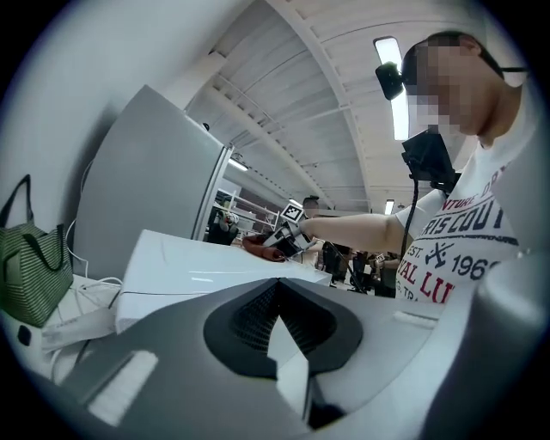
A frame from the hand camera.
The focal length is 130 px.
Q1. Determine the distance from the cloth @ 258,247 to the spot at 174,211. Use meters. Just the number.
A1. 0.41

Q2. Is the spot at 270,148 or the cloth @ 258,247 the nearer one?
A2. cloth @ 258,247

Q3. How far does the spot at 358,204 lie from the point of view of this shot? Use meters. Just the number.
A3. 4.29

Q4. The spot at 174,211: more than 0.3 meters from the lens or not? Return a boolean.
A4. True

